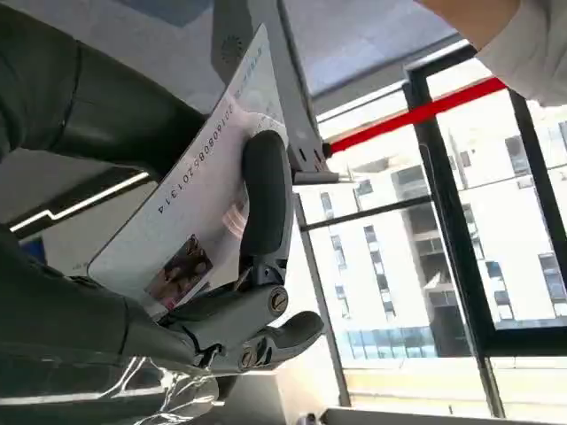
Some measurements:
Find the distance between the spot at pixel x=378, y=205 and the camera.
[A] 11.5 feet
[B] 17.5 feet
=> [A]
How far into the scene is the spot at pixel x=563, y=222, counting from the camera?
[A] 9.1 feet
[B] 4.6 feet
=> [A]
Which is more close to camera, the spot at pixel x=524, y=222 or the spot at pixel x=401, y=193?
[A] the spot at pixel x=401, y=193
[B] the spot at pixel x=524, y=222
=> [B]
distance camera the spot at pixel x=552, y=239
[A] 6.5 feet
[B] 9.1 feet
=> [B]
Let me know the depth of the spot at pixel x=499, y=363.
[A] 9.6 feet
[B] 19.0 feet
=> [A]
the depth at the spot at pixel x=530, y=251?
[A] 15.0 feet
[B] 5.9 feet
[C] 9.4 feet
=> [C]
